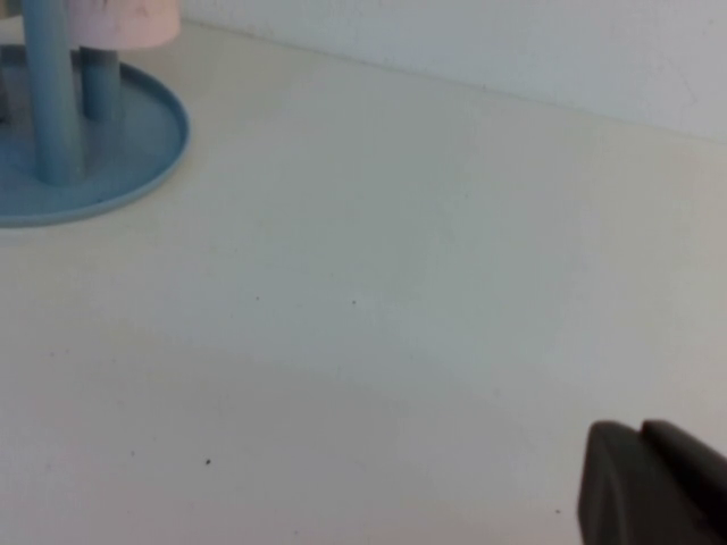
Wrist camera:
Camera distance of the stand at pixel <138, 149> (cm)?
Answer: 40
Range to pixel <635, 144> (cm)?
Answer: 52
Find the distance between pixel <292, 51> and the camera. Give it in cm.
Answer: 53
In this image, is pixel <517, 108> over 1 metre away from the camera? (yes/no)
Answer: No.
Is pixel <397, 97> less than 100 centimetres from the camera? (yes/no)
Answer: Yes.
